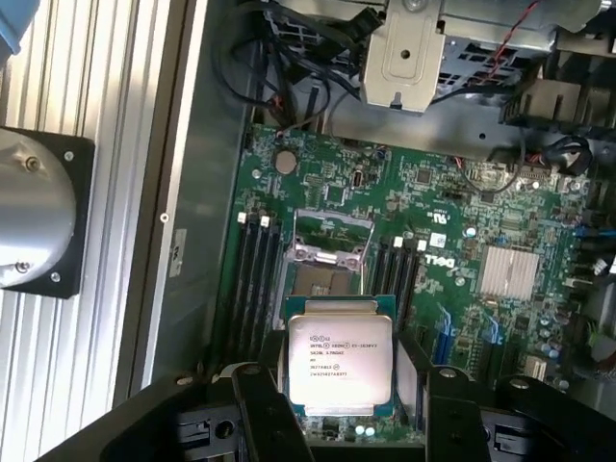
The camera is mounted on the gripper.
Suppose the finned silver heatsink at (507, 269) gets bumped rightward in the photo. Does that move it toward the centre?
no
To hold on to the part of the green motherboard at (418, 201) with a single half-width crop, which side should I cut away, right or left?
left
